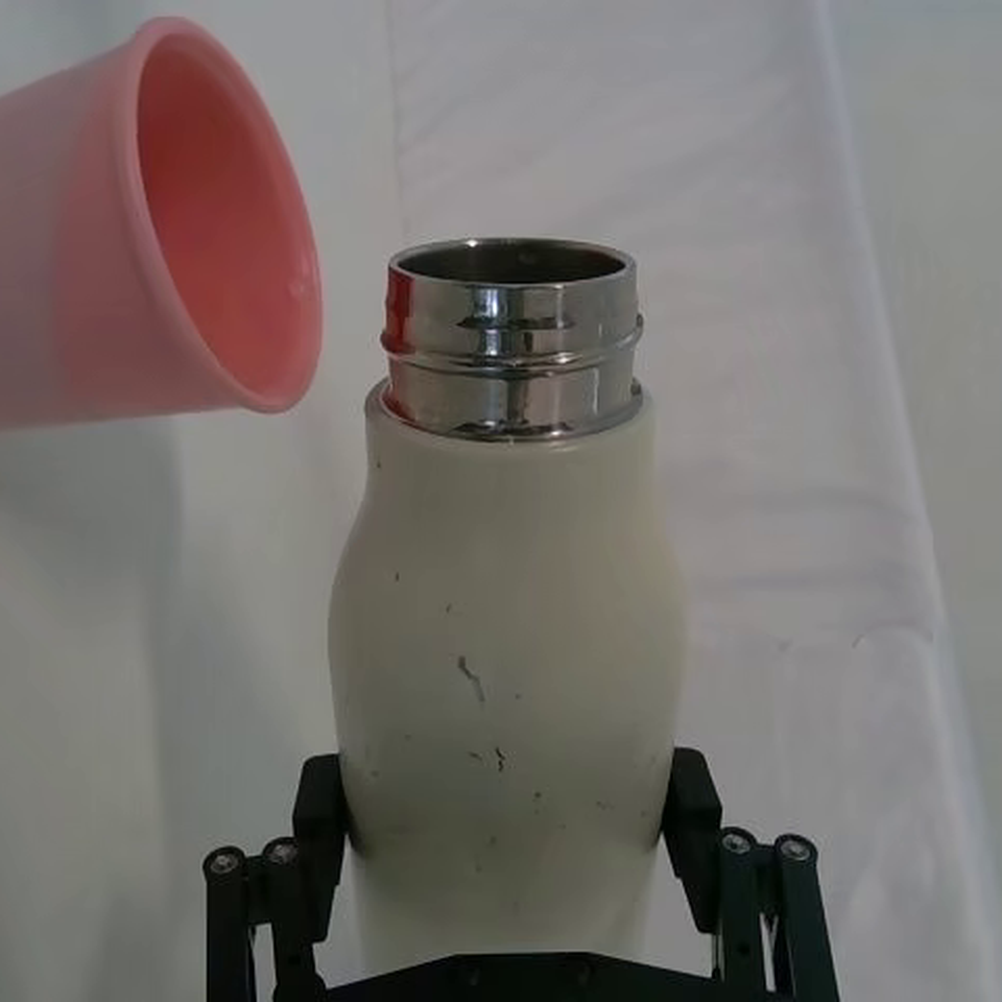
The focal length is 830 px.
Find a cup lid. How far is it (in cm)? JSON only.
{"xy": [72, 261], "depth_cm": 12.2}
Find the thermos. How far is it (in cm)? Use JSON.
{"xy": [504, 669], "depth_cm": 12.5}
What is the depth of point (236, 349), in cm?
17.0
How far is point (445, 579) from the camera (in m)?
0.122
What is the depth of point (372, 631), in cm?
13.1
